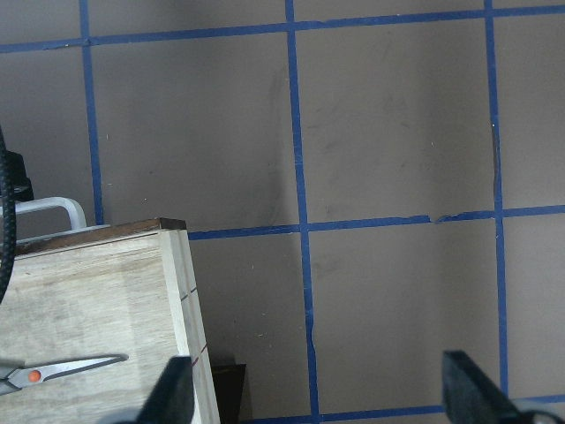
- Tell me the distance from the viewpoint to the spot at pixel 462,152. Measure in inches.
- 19.0 in.
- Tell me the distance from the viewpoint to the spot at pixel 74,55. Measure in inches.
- 18.5 in.
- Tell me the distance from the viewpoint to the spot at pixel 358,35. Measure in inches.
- 18.7 in.
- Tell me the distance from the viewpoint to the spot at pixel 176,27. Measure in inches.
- 18.5 in.
